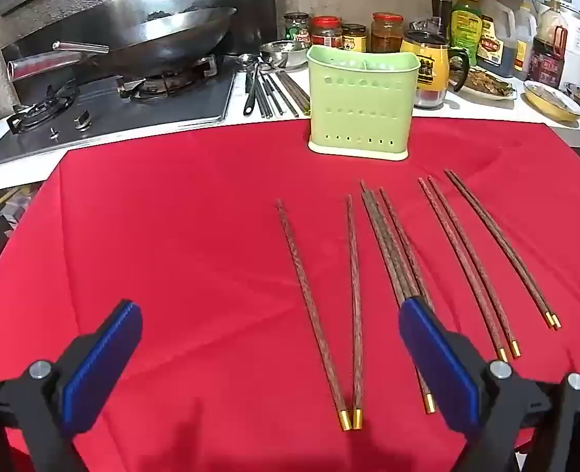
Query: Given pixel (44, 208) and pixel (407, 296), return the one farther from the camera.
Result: pixel (44, 208)
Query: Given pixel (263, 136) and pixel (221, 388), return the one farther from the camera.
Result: pixel (263, 136)
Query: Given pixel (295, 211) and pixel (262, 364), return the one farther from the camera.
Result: pixel (295, 211)
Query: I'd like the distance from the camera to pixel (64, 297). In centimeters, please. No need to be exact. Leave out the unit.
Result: 28
